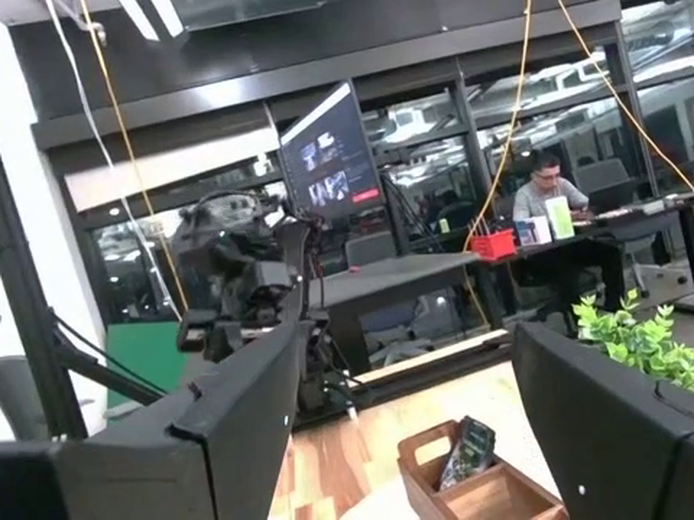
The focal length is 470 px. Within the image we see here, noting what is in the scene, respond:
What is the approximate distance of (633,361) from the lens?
1.147 ft

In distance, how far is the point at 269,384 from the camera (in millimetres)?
84

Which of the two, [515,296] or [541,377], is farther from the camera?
[515,296]

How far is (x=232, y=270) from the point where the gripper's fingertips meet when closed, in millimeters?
513

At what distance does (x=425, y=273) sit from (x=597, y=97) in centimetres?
347.3

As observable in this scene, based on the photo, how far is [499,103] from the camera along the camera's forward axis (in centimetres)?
366.3

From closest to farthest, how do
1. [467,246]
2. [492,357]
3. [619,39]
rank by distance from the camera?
[492,357] < [467,246] < [619,39]

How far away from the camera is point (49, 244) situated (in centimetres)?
314.1

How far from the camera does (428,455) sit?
1.561 ft

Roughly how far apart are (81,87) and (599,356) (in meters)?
3.90

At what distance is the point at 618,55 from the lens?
3.68 metres

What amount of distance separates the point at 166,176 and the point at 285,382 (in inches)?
143.38

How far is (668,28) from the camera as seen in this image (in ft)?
12.44

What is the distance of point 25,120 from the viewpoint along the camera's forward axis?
3224mm

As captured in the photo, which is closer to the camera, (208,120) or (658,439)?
(658,439)

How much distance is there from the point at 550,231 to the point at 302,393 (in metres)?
2.01

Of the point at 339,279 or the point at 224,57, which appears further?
the point at 224,57

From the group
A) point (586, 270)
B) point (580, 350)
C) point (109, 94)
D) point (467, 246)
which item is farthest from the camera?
point (109, 94)

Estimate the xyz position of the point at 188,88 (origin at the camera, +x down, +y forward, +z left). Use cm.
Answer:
(-120.2, 336.1, 110.5)

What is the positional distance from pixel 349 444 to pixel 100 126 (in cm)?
340.1

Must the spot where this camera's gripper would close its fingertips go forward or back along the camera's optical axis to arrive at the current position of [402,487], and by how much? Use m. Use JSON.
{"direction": "forward", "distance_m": 0.395}

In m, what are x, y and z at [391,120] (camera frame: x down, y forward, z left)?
(-1.077, 3.632, -0.346)

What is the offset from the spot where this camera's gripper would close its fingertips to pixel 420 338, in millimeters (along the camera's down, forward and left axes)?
(562, 3351, -527)

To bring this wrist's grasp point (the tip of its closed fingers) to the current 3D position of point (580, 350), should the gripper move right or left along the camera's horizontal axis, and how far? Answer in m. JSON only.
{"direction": "right", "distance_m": 0.028}

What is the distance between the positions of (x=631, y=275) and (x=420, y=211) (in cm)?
174.8

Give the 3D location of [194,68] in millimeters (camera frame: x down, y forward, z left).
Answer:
(-1345, 3361, 1066)

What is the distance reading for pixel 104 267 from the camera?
3.54 m
